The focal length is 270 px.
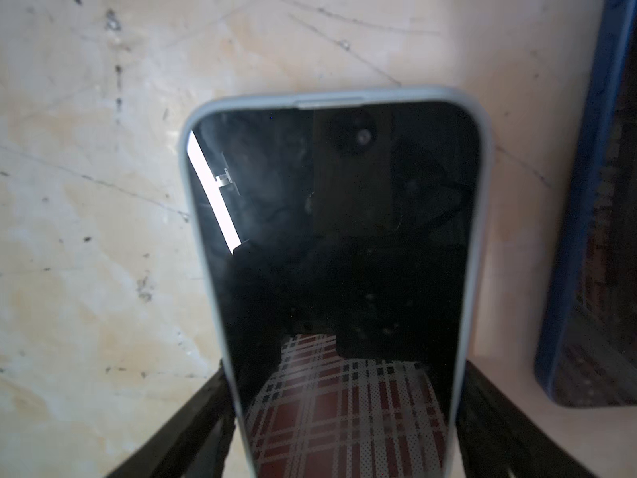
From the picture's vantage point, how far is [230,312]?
0.085m

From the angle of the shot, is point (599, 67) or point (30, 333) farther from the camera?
point (30, 333)

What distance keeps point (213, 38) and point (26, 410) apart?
0.487ft

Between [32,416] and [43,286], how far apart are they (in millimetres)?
59

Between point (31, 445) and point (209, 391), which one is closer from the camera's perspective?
point (209, 391)

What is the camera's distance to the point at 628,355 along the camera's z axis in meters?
0.076

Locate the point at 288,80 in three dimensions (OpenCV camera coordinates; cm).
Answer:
(-0.7, -3.8, 6.9)

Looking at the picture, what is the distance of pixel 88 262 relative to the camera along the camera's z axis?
9.3 cm

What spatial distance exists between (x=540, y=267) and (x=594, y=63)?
0.171ft

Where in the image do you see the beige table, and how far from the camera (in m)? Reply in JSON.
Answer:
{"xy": [60, 248], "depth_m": 0.092}

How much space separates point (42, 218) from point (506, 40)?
13.8 centimetres

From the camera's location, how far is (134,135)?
0.255ft

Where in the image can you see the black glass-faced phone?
[329,248]

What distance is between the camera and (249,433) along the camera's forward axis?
88mm

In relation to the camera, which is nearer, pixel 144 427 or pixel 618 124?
pixel 618 124

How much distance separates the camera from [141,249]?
0.293 feet

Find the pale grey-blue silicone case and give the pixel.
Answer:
(329, 95)

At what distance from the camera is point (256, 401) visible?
0.089 m

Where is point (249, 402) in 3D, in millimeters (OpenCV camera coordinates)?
(-22, 49, 89)

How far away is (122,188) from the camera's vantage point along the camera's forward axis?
8.3 centimetres
